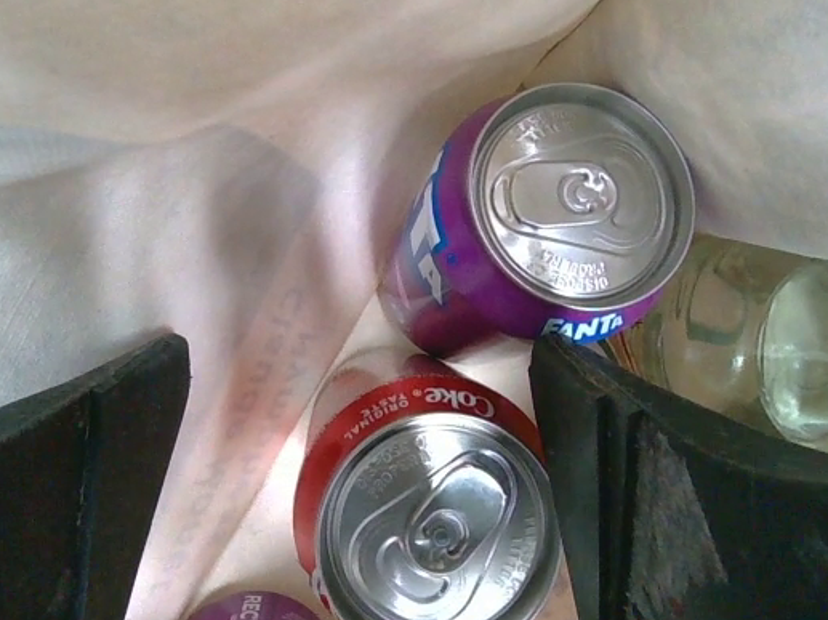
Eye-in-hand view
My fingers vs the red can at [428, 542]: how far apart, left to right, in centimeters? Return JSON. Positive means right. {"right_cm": 1.5}
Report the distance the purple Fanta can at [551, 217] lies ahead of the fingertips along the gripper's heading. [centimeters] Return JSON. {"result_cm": 1.3}
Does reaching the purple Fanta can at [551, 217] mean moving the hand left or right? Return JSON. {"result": "right"}
